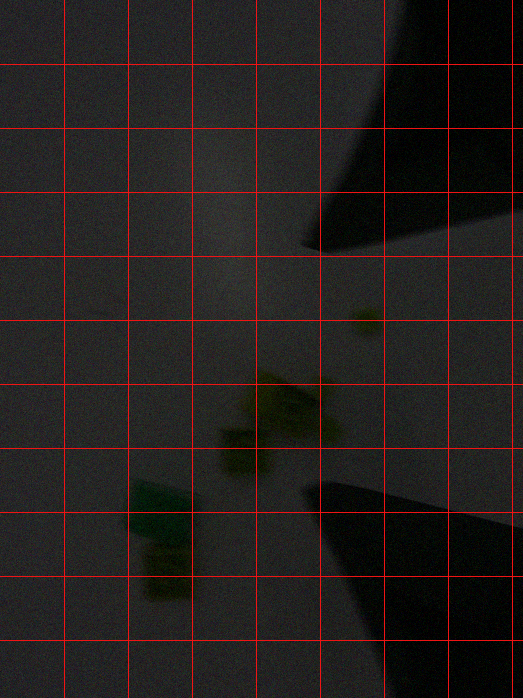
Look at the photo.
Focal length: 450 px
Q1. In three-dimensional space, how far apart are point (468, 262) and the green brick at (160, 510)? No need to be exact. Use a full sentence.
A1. A string stretched from point (468, 262) to the green brick at (160, 510) would measure 0.28 m.

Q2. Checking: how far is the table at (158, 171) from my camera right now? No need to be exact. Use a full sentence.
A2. The distance from the camera to the table at (158, 171) is 0.33 m.

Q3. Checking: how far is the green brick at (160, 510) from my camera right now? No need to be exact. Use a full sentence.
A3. From where the picture was taken, the green brick at (160, 510) is about 0.29 m away.

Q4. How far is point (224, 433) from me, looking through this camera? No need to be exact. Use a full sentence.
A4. By my estimate, point (224, 433) is 0.30 m from the camera.

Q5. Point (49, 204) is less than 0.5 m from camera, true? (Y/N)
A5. Y.

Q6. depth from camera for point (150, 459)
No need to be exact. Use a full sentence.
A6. Seen from the camera, point (150, 459) lies at a depth of 0.32 m.

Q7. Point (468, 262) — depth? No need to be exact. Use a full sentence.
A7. The distance between the lens and point (468, 262) is 0.33 m.

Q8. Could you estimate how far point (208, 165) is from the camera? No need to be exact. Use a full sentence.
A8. The depth at point (208, 165) is 0.33 m.

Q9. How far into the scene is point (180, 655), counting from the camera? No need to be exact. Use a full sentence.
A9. In camera coordinates, point (180, 655) has a depth of 0.30 m.

